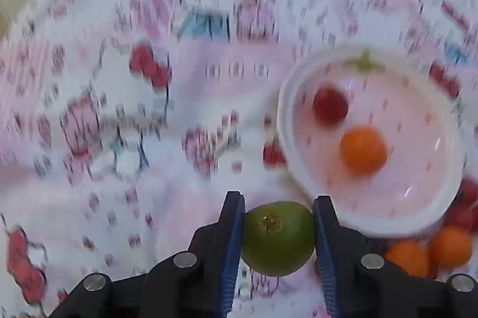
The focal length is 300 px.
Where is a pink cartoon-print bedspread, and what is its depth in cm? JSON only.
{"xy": [125, 103], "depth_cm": 23.2}
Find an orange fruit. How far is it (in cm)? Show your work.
Location: (363, 149)
Opposite edges: (353, 127), (373, 173)
Apparent size = √((373 − 353)² + (173 − 127)²) = 50 px
True size ≈ 4.2 cm
Depth = focal length × true size / apparent size = 300 × 4.2 / 50 = 25.2 cm
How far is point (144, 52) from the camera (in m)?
0.247
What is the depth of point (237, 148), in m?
0.252
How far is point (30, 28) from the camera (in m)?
0.223
